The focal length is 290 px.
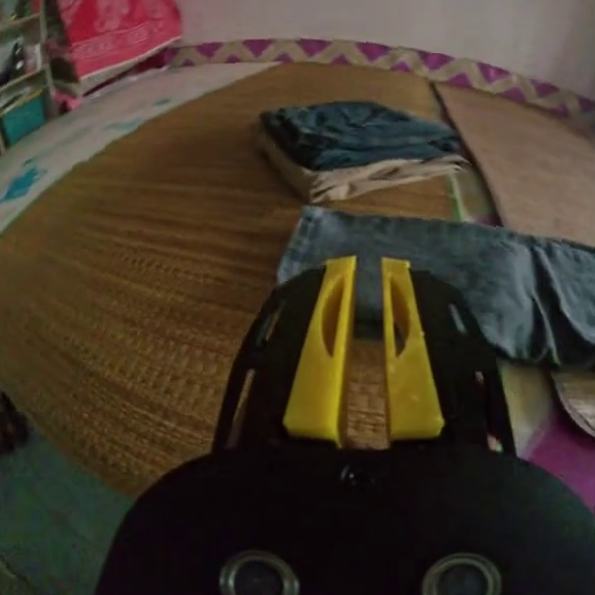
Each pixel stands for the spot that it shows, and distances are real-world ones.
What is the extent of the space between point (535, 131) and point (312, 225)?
1.284 m

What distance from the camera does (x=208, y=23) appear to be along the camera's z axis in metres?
1.512

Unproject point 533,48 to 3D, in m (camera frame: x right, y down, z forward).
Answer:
(1.447, -1.628, 0.966)

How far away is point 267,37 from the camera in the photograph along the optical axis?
4.971ft

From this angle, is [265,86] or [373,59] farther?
[373,59]

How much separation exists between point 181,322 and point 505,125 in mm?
1362

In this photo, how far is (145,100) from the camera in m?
1.155

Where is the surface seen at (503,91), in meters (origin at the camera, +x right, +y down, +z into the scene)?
(1.340, -1.404, 1.277)

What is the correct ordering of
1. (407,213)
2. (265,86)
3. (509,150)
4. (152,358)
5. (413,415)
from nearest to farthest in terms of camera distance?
(413,415) < (152,358) < (407,213) < (509,150) < (265,86)

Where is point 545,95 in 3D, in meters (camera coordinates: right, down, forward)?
(1.656, -1.398, 1.153)

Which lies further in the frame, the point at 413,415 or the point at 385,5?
the point at 385,5

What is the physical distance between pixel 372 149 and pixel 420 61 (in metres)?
1.634

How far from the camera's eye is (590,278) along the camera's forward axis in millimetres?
343

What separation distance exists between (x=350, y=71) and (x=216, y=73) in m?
0.824

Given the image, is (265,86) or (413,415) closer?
(413,415)

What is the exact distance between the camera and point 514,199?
497mm

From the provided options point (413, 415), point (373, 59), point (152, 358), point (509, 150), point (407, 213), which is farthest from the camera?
point (373, 59)

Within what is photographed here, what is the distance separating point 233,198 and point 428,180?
15.42 inches

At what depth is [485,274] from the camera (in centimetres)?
36.2

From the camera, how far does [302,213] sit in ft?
1.475

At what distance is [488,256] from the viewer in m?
0.381

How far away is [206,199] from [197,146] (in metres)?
0.290

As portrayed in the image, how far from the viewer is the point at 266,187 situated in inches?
20.81
